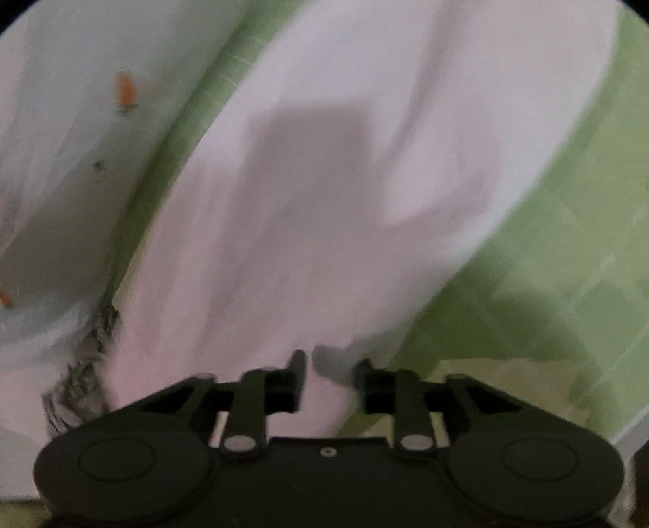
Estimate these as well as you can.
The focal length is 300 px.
(1) In this picture, how far from the camera is point (463,436)?
Solution: 0.055 m
(2) What is the depth value of point (114,453)?
Solution: 0.043 m
(3) how far is point (467,412) from point (114,453) in real life
Solution: 0.083 m
(4) what depth is point (288,377) at
Solution: 0.101 m
(5) I want to know how far point (419,432) is from the camera.
Solution: 0.060 m
(6) Give me the range from the camera to point (467,412).
Solution: 0.067 m
(7) depth check: point (199,387) vs point (376,508), which is farther
Solution: point (199,387)
